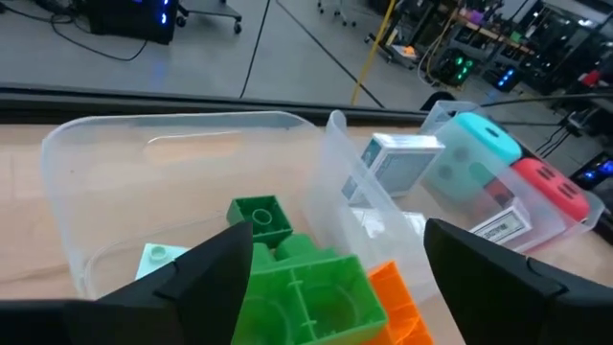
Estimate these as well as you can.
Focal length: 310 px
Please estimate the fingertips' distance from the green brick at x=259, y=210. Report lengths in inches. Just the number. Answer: 4.2
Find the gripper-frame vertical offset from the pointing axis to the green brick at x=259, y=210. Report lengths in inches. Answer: 1.4 down
